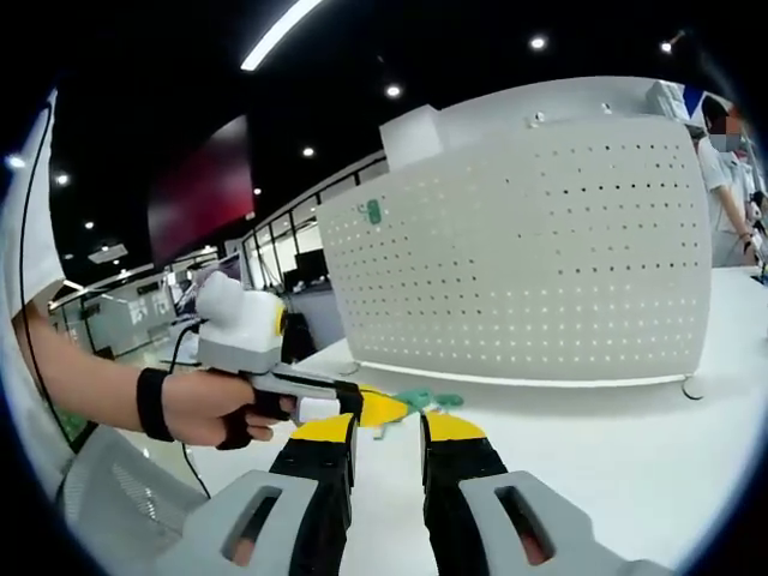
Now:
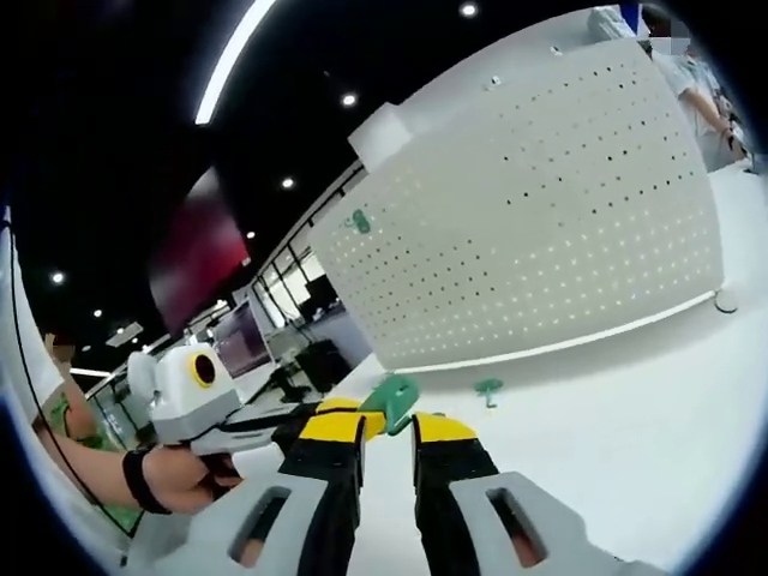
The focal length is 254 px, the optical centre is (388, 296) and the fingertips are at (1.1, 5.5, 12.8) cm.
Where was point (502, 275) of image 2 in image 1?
[491, 301]
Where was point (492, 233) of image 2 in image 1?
[495, 260]
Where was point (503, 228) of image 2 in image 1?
[506, 259]
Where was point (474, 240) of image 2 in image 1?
[476, 262]
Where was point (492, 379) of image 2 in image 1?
[454, 395]
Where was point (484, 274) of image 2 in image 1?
[475, 295]
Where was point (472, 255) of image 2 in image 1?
[469, 274]
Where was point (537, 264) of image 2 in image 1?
[526, 301]
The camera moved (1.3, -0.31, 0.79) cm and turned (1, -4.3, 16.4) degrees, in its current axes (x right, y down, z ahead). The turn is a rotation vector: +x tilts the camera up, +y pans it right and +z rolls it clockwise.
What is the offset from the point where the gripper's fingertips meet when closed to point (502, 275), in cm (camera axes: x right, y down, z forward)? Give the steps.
Same point in image 1: (491, 301)
Lens distortion: small
With the camera's turn undone = (491, 301) rotated by (-1, 4.3, -16.4) degrees = (511, 273)
Parallax in x = 511 − 502 = 9 px, too small to triangulate
Depth ≈ 33.2 cm
Right of the camera ≈ 16.1 cm
Down from the camera ≈ -3.0 cm
From the fingertips = (right, down, depth) − fingertips = (16.1, -3.0, 33.2) − (1.1, 5.5, 12.8) = (15.0, -8.5, 20.4) cm
Between the fingers? no
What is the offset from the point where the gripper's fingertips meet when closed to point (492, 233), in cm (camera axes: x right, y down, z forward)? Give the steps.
Same point in image 1: (495, 260)
Lens distortion: too large to triangulate
Depth ≈ 31.3 cm
Right of the camera ≈ 14.0 cm
Down from the camera ≈ -8.5 cm
From the fingertips = (right, down, depth) − fingertips = (14.0, -8.5, 31.3) − (1.1, 5.5, 12.8) = (12.9, -14.0, 18.5) cm
Between the fingers? no
